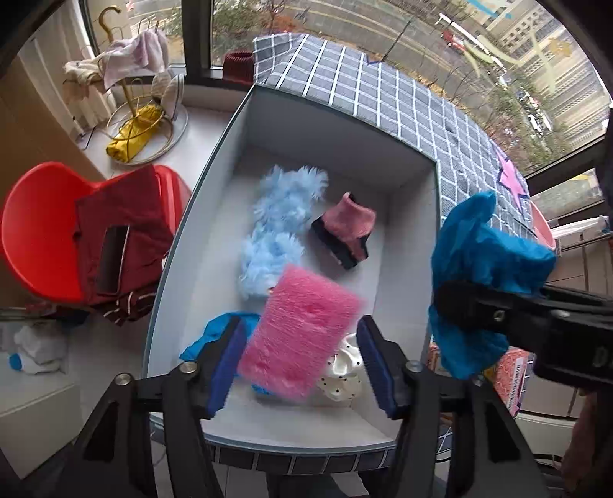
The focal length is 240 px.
Give me the width of the pink sponge, please. Answer in millimetres. Answer: Maybe 37 millimeters.
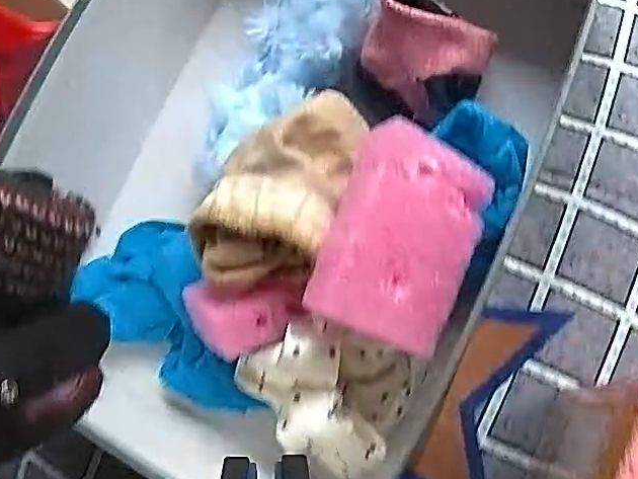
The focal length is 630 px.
Give me the width of the pink foam sponge @ (389,272), please. Answer in millimetres. Answer: Maybe 48 millimeters.
